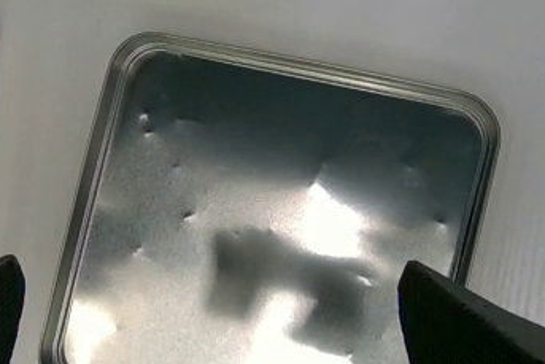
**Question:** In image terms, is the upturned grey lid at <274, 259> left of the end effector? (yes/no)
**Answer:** no

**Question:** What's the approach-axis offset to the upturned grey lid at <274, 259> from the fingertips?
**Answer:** approx. 8.7 cm

